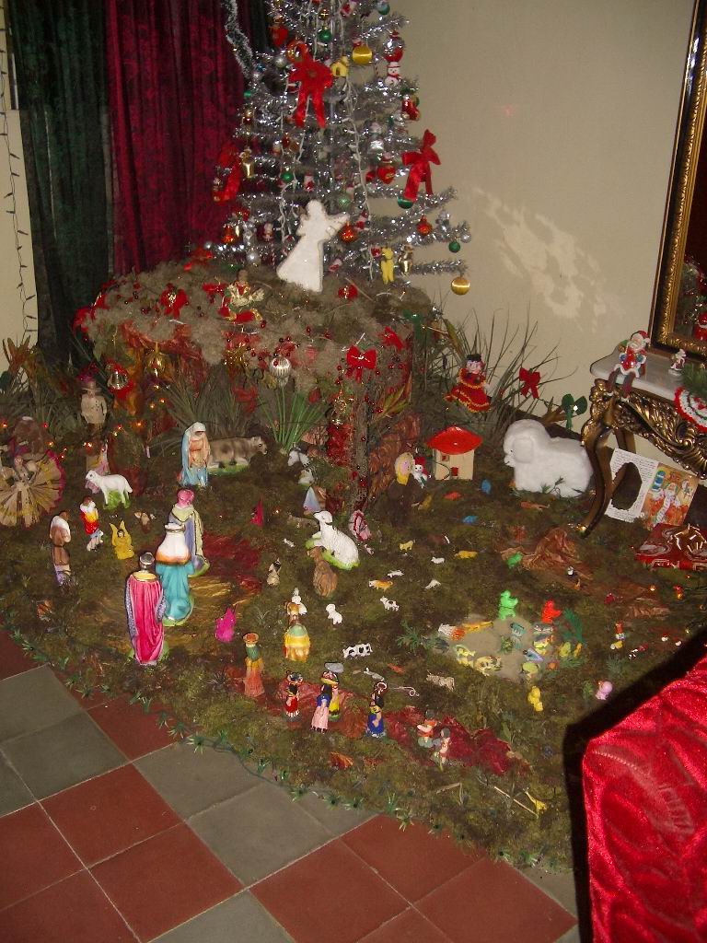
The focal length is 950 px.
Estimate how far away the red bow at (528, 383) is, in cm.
458.0
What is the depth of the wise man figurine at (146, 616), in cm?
257.8
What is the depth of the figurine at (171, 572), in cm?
285.4
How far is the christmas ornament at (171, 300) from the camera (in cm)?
365.0
